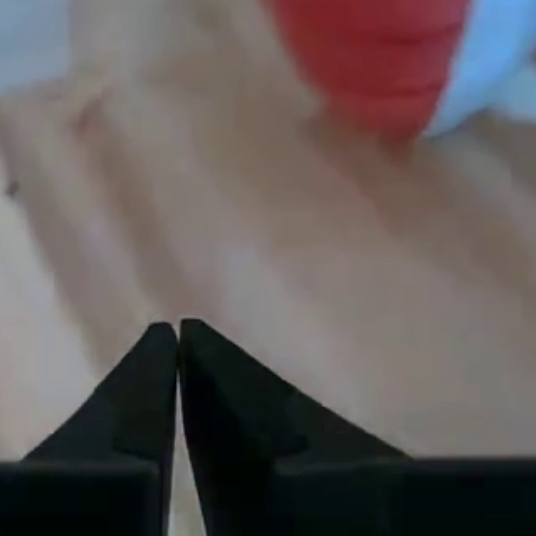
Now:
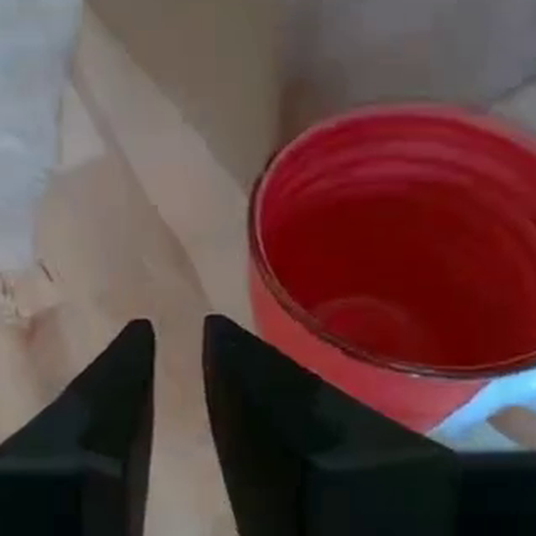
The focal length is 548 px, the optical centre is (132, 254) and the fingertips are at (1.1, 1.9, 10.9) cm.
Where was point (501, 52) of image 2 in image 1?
out of view
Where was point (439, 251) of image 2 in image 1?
out of view
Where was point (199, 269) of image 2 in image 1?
[235, 22]
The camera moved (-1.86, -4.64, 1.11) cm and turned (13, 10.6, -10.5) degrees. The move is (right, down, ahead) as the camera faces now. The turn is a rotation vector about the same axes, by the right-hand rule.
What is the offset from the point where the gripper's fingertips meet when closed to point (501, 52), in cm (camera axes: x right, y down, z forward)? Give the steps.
Same point in image 1: out of view, so can't triangulate
Estimated depth ≈ 26.6 cm
Right of the camera ≈ 18.2 cm
Down from the camera ≈ -9.9 cm
Offset = (right, down, depth) - fingertips = (18.2, -9.9, 26.6) - (1.1, 1.9, 10.9) = (17.1, -11.8, 15.7) cm
Between the fingers? no
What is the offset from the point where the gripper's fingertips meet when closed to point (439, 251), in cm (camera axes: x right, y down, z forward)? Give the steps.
Same point in image 1: out of view, so can't triangulate
Estimated depth ≈ 18.9 cm
Right of the camera = (x - centre x) * depth / focal length = (439 - 132) * 18.9 / 548 = 10.6 cm
Down from the camera = (y - centre y) * depth / focal length = (251 - 254) * 18.9 / 548 = -0.1 cm
Offset = (right, down, depth) - fingertips = (10.6, -0.1, 18.9) - (1.1, 1.9, 10.9) = (9.5, -2.0, 8.0) cm
Between the fingers? no
